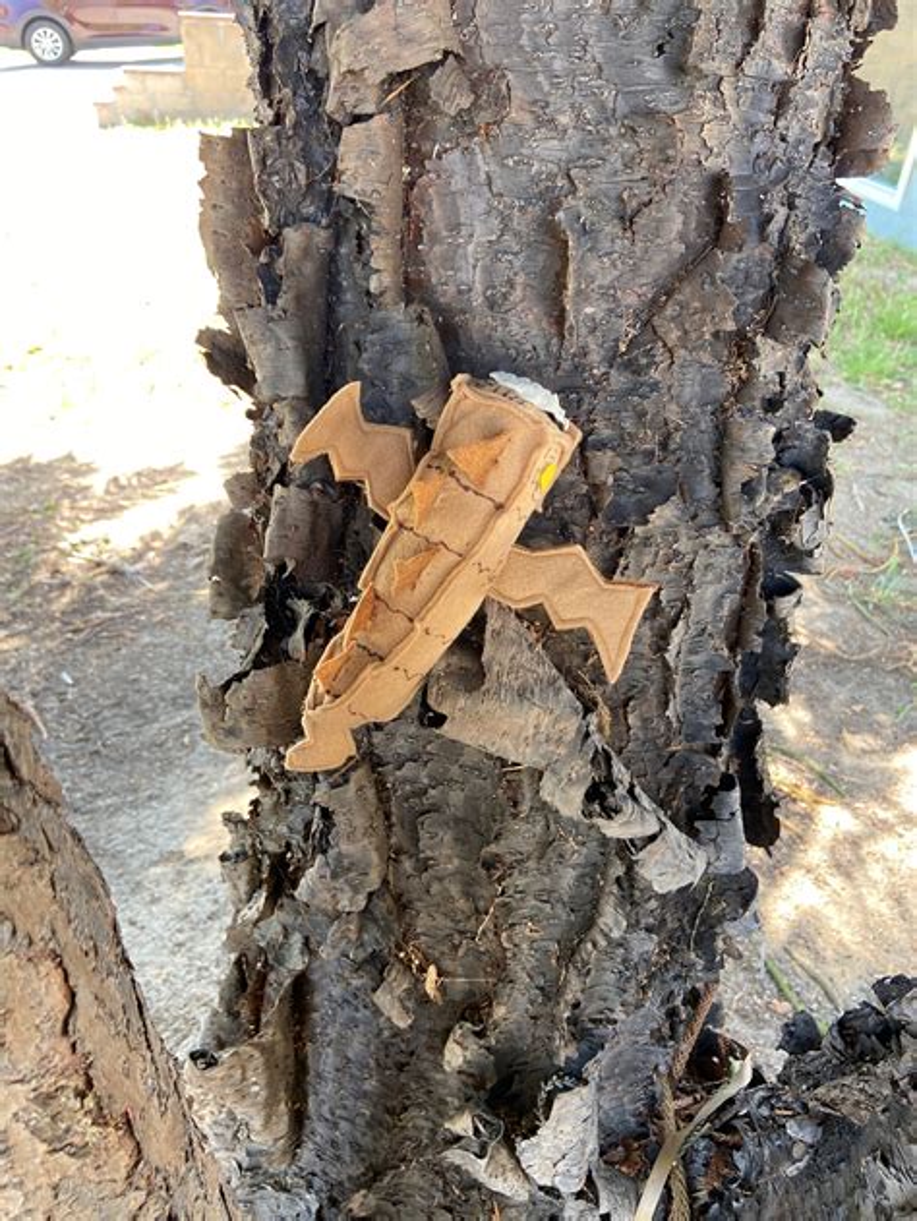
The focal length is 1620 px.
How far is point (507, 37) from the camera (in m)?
0.62
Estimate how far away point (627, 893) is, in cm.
77.3
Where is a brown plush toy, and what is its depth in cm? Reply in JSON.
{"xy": [449, 552], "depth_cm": 65.7}
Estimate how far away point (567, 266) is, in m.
0.66
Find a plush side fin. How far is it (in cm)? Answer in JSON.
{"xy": [577, 598], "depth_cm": 68.8}
